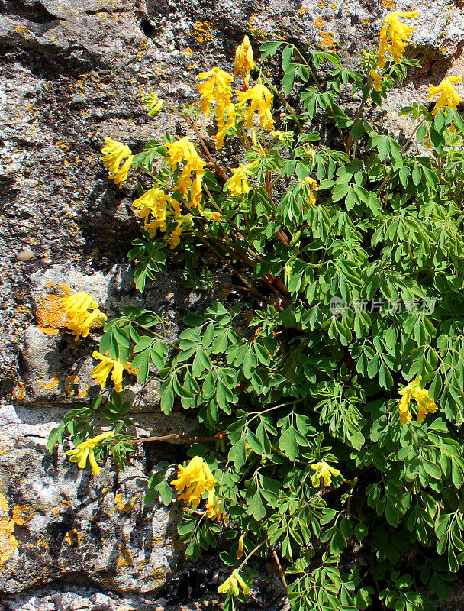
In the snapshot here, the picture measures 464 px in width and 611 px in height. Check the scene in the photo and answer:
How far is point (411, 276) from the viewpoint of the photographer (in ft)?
6.51

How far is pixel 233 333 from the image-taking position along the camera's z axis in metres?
1.96

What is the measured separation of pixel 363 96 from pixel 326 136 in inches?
12.0

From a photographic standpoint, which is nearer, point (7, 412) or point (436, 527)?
point (436, 527)

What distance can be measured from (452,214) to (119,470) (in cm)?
181

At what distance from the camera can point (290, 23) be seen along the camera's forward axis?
230cm

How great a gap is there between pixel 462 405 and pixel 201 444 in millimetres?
996

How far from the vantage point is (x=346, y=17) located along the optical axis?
233cm

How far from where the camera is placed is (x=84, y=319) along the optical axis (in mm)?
1878

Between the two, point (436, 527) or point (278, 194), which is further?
point (278, 194)

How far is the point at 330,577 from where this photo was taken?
1846 millimetres

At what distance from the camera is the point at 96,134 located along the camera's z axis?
2.20 metres

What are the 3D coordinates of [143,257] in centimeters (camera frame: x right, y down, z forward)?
(-36, -20, 203)

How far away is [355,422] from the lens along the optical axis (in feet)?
6.01

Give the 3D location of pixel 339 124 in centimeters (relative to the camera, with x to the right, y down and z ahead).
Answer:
(47, -78, 214)

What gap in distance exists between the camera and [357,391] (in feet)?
6.43

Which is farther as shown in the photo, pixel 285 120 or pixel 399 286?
pixel 285 120

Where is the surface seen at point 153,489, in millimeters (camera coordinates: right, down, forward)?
(-316, 737, 1978)

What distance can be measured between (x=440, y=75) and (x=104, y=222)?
6.10 ft

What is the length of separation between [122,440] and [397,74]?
6.05ft

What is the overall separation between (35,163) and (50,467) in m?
1.33
